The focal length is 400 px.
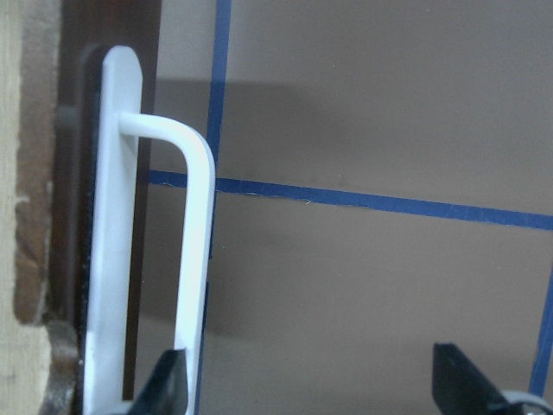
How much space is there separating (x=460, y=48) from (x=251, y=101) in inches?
5.51

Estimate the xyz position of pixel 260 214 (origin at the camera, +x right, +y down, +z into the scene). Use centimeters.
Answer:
(-1.5, 0.7, 27.9)

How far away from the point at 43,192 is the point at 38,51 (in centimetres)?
3.5

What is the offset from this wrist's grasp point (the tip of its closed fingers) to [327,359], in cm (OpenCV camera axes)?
(2.2, 5.0, 12.4)

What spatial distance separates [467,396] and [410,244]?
0.159 metres

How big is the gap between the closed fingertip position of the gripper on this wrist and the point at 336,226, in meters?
0.127

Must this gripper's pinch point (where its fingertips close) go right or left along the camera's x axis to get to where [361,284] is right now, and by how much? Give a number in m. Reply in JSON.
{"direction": "right", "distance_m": 0.045}

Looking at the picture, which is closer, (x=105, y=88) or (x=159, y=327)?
(x=105, y=88)

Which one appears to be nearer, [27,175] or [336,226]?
[27,175]

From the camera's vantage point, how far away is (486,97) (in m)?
0.258

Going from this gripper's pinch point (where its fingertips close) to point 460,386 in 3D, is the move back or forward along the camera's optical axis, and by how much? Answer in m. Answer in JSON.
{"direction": "back", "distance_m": 0.036}

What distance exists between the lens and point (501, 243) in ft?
0.870

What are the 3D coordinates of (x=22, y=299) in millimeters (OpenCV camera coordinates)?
(-69, 25, 105)

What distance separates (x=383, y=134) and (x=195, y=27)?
5.75 inches

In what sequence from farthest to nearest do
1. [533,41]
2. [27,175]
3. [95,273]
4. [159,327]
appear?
[159,327], [533,41], [95,273], [27,175]

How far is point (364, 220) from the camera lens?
27.2 centimetres

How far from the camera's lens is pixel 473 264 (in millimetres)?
268

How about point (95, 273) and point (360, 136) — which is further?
point (360, 136)

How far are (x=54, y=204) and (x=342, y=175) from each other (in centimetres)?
19.6

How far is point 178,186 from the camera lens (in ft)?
0.929

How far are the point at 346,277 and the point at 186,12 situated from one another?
0.212m

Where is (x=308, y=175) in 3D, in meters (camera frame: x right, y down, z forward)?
(0.019, -0.021, 0.273)

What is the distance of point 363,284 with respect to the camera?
0.277 m

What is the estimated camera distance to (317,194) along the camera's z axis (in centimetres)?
27.4

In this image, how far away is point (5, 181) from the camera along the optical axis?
164mm

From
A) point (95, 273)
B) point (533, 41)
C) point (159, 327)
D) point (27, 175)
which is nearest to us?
point (27, 175)

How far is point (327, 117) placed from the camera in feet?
0.881
